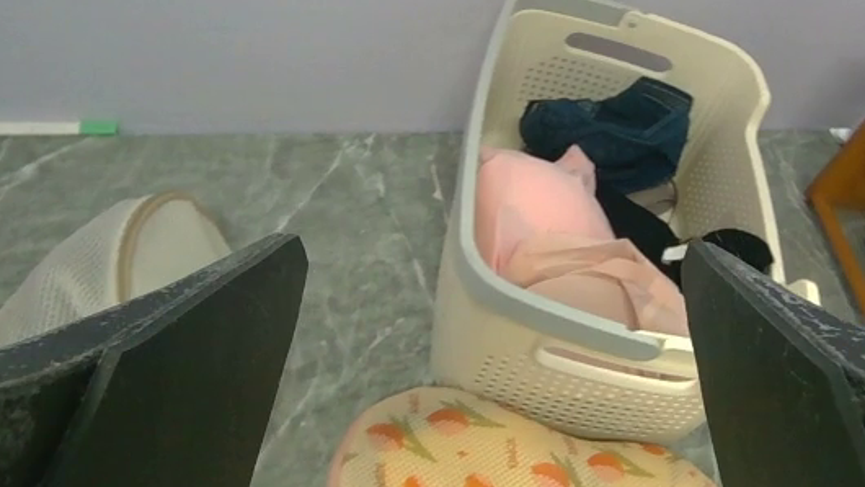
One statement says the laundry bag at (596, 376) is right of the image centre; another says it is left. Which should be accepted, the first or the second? The first.
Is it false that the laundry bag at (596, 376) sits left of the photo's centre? Yes.
